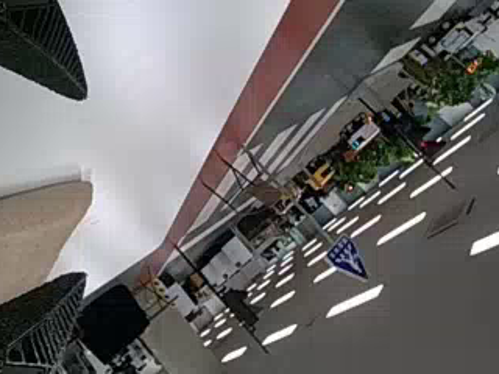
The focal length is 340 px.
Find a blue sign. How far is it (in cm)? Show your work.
Pixel: (343, 257)
Opposite edges: (333, 244), (367, 278)
Size in pixels = √((367 - 333)² + (278 - 244)²) = 48 px
Physical size ≈ 47.3 cm
Distance = focal length · physical size / size in pixels = 340 · 47.3 / 48 = 335.0 cm
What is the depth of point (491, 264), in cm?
351.1
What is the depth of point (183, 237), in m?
5.74
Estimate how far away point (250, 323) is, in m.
5.49
